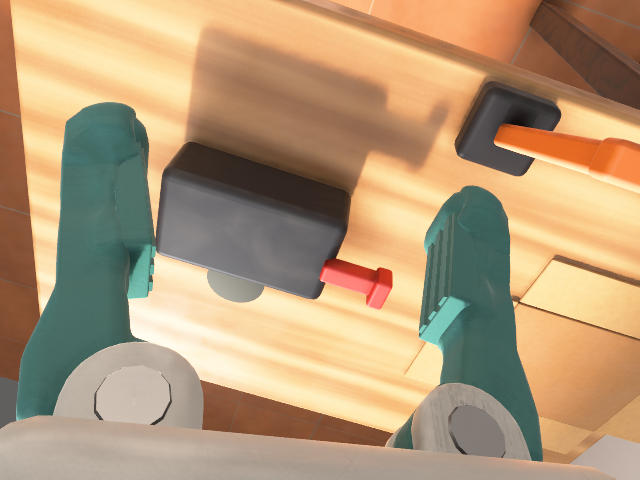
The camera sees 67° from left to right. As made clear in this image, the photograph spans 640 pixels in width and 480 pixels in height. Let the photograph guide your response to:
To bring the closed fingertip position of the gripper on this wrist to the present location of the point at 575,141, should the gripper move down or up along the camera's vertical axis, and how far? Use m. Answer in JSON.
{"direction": "up", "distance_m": 0.028}

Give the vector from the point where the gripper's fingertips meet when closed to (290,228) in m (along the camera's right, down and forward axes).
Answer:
(-0.015, 0.007, 0.203)

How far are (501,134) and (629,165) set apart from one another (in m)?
0.12

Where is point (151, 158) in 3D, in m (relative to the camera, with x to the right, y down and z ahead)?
(-0.128, -0.062, 0.365)

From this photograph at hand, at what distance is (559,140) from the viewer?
0.724 feet

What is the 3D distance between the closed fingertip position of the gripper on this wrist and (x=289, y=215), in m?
0.20

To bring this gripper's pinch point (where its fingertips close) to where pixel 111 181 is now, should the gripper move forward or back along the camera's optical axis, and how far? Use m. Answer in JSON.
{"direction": "back", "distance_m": 0.031}

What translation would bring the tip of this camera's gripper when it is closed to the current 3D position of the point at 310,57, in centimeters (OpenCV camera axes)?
(-0.1, -10.2, 18.6)

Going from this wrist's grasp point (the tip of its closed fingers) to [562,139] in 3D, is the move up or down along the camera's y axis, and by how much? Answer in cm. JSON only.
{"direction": "up", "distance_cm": 3.1}

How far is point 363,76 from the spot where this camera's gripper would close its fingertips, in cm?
21.2

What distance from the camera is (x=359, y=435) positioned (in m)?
1.78

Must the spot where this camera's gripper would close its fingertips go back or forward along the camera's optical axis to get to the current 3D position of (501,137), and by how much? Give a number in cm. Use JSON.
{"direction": "forward", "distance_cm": 16.7}

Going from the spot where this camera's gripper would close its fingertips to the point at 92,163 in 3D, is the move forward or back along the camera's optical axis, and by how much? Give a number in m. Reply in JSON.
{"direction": "back", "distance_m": 0.029}

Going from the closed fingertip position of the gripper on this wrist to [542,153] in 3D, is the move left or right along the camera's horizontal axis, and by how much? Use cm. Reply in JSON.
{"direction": "right", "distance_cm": 11.3}

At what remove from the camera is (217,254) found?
0.35 metres

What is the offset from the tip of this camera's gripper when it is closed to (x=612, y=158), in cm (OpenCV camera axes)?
(11.0, -1.5, 5.1)

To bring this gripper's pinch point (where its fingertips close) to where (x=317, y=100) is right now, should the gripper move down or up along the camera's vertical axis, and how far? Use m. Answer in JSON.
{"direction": "up", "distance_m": 0.079}

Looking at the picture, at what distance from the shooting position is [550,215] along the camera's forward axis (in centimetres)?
35.6
